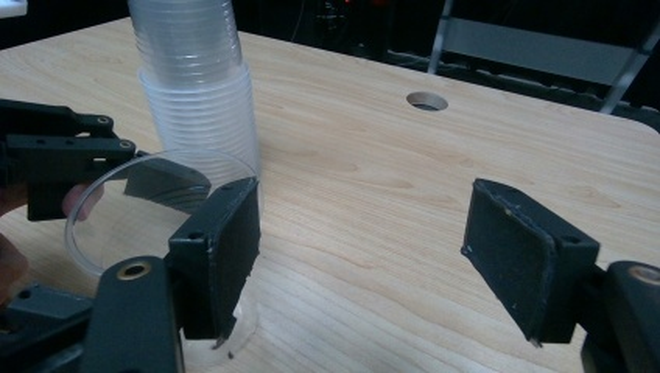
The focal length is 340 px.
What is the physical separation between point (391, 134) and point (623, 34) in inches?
65.34

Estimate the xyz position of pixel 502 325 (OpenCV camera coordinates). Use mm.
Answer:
(101, 82, 197)

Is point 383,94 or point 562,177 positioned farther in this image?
point 383,94

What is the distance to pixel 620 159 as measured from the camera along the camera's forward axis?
1.101ft

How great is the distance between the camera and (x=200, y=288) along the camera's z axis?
70mm

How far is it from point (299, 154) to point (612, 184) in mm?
286

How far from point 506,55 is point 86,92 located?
5.254 feet

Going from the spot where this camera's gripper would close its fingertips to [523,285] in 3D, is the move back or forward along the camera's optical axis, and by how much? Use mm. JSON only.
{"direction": "back", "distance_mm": 38}

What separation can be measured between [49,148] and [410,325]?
197 mm

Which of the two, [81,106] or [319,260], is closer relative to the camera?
[319,260]

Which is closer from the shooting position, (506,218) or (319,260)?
(506,218)

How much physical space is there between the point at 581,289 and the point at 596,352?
0.037ft

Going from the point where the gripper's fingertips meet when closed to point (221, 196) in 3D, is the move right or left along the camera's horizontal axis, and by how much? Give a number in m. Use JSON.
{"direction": "left", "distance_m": 0.037}

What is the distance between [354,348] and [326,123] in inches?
9.23

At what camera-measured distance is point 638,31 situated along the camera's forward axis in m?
1.318

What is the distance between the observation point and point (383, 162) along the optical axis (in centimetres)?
31.1

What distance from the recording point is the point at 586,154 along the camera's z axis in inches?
13.34

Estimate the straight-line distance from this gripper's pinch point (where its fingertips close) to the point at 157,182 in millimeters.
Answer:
111

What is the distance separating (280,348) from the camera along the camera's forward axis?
0.593 feet

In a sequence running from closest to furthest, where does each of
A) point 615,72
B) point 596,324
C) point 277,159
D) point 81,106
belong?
point 596,324 < point 277,159 < point 81,106 < point 615,72

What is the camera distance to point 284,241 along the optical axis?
23.6 centimetres

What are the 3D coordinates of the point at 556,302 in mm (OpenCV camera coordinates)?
(46, 24, 69)

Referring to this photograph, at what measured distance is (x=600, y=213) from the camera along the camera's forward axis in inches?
10.80

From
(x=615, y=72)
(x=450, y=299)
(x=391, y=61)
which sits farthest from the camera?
(x=391, y=61)

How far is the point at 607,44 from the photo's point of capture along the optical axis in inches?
51.79

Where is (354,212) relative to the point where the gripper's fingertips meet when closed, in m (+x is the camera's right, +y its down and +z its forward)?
(0.010, 0.014, 0.149)

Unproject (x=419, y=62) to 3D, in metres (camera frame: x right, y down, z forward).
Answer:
(0.546, -0.747, 2.045)
